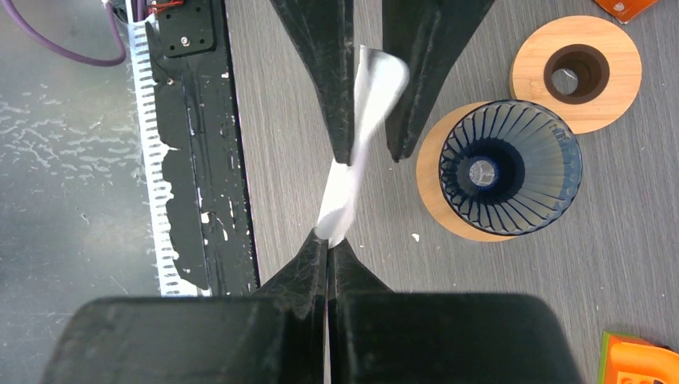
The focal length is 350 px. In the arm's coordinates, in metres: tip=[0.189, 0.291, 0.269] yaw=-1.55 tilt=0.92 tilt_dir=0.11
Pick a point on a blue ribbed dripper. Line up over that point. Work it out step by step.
Blue ribbed dripper: at (512, 168)
Where the gripper would land: (357, 220)
Offset right in the picture ≈ 0.137 m
Offset up in the picture ≈ 0.047 m
Picture right, in the arm's axes = (cos(yaw), sin(yaw)) = (cos(-1.55), sin(-1.55)) = (0.021, -1.000)
Picture up, in the arm's axes = (-sin(yaw), cos(yaw)) = (1.000, 0.021)
Move = offset right × picture right + offset up × picture up = 0.137 × (0.021, -1.000) + 0.047 × (1.000, 0.021) = (0.050, -0.136) m
Goal = tip + move = (0.189, 0.291) + (0.050, -0.136) = (0.239, 0.155) m
Distance to move = √(0.050² + (-0.136)²) = 0.145 m
Already lined up (within 0.02 m)? 0.145 ≥ 0.02, so no
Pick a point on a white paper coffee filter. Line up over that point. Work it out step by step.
White paper coffee filter: at (339, 196)
Where the gripper would land: (357, 220)
Offset right in the picture ≈ 0.007 m (measured parallel to the ground, though from here the point appears left of the landing spot)
Offset up in the picture ≈ 0.017 m
Picture right, in the arm's axes = (cos(yaw), sin(yaw)) = (cos(-1.55), sin(-1.55)) = (0.021, -1.000)
Picture up, in the arm's axes = (-sin(yaw), cos(yaw)) = (1.000, 0.021)
Move = offset right × picture right + offset up × picture up = 0.007 × (0.021, -1.000) + 0.017 × (1.000, 0.021) = (0.017, -0.007) m
Goal = tip + move = (0.189, 0.291) + (0.017, -0.007) = (0.206, 0.284) m
Distance to move = √(0.017² + (-0.007)²) = 0.018 m
Already lined up (within 0.02 m)? 0.018 < 0.02, so yes
